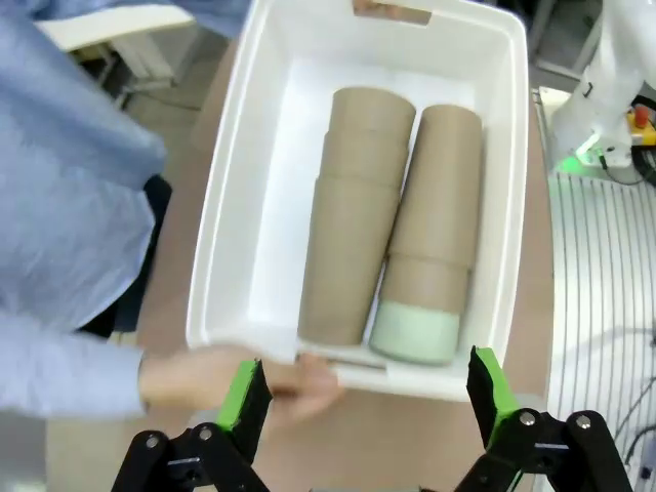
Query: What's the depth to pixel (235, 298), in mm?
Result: 355 millimeters
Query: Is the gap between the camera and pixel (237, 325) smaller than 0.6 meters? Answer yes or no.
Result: yes
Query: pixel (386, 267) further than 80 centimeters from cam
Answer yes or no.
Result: no
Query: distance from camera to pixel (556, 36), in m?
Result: 1.572 meters
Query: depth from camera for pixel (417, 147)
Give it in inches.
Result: 13.4 inches
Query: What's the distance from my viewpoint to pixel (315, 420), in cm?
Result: 45.3 centimeters
